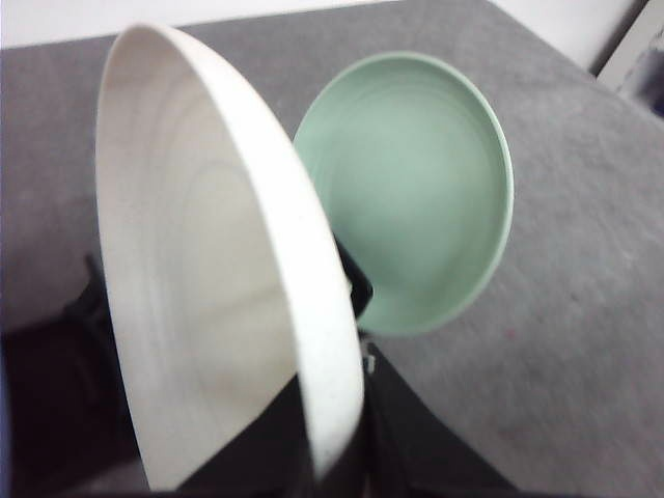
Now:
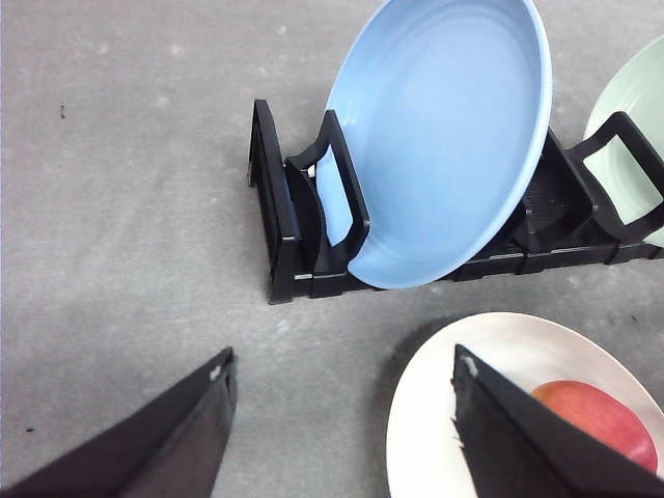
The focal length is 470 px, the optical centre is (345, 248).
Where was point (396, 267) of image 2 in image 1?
out of view
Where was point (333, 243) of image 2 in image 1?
out of view
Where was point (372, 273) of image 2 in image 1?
out of view
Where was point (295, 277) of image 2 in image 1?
out of view
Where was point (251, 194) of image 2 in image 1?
out of view
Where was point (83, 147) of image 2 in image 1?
out of view
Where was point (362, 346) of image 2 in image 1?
out of view
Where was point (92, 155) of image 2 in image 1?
out of view
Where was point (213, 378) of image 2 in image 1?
on the gripper
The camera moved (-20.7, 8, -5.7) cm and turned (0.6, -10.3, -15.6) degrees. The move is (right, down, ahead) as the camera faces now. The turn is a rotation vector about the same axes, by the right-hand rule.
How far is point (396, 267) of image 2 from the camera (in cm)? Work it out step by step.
Match in image 1: out of view, so can't triangulate
Estimated depth ≈ 31.5 cm
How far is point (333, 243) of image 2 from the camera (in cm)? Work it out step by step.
Match in image 1: out of view, so can't triangulate
Estimated depth ≈ 34.1 cm
